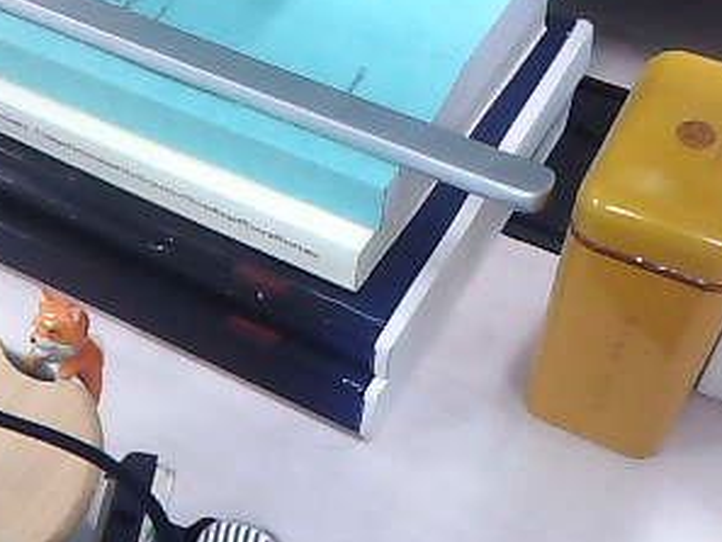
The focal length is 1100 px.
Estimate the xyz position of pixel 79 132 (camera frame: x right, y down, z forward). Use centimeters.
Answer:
(-12.1, -5.9, 47.5)

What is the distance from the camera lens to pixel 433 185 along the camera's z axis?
48.2cm

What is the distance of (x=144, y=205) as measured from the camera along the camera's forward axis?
0.479 m

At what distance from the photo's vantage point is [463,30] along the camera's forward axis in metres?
0.472

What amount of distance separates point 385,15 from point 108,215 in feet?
0.473

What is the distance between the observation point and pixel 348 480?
0.453 metres

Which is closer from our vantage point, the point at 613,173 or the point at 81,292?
the point at 613,173

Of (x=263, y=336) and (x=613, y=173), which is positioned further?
(x=263, y=336)

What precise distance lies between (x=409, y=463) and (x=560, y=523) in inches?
2.58

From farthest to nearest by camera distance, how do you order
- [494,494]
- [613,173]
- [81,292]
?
[81,292]
[494,494]
[613,173]

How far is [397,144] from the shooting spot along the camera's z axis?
1.399 feet

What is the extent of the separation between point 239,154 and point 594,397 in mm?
172

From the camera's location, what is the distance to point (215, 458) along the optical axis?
45.7cm

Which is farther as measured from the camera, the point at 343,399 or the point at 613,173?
the point at 343,399

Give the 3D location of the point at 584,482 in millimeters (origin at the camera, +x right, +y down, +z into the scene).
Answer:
(92, 87, 455)

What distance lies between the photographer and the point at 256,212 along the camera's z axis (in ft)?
1.478

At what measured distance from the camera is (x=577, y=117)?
57.7 cm

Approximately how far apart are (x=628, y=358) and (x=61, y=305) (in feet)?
0.681

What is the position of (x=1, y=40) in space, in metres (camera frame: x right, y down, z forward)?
(-0.152, -0.097, 0.472)

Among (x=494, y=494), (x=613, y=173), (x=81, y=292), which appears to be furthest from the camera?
(x=81, y=292)

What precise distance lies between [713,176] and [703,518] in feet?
0.493

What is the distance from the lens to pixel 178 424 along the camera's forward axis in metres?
0.467

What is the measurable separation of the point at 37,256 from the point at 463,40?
210 mm
